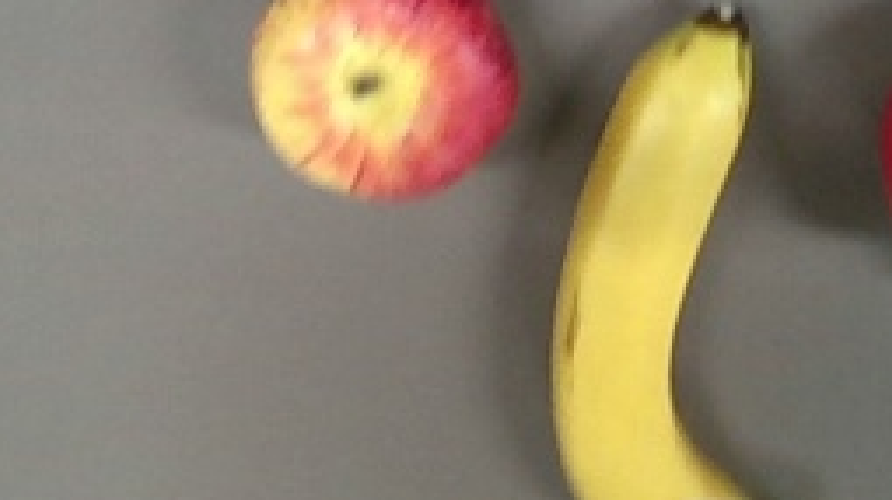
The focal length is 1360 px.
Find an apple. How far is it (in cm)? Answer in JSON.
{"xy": [386, 75], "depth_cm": 35.2}
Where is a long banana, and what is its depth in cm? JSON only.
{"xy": [673, 134], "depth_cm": 37.9}
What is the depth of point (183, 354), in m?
0.451
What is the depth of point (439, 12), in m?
0.350
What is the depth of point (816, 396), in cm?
43.4
